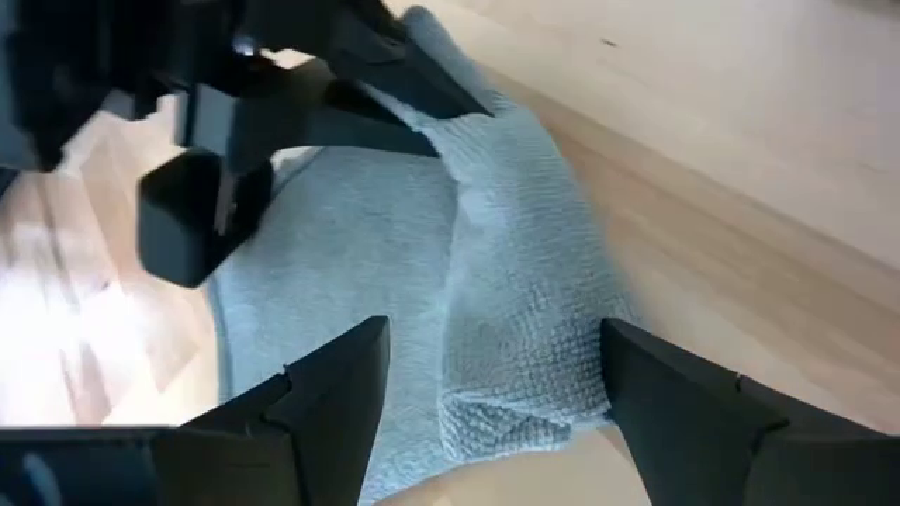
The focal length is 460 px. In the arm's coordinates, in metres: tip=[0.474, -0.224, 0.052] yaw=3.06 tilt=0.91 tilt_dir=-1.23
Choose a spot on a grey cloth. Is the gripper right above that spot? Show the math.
Grey cloth: at (511, 257)
Spot straight below the gripper: (510, 346)
Gap right in the picture ≈ 0.002 m
Gap up in the picture ≈ 0.025 m
Picture right, in the arm's axes = (cos(yaw), sin(yaw)) = (cos(3.06), sin(3.06)) = (-0.997, 0.082)
Picture up, in the arm's axes = (-sin(yaw), cos(yaw)) = (-0.082, -0.997)
Move = gap right × picture right + gap up × picture up = 0.002 × (-0.997, 0.082) + 0.025 × (-0.082, -0.997) = (-0.004, -0.025) m
New position = tip + move = (0.474, -0.224) + (-0.004, -0.025) = (0.470, -0.249) m
Length of the move = √((-0.004)² + (-0.025)²) = 0.025 m
Lined up (within 0.02 m)? 0.025 ≥ 0.02, so no
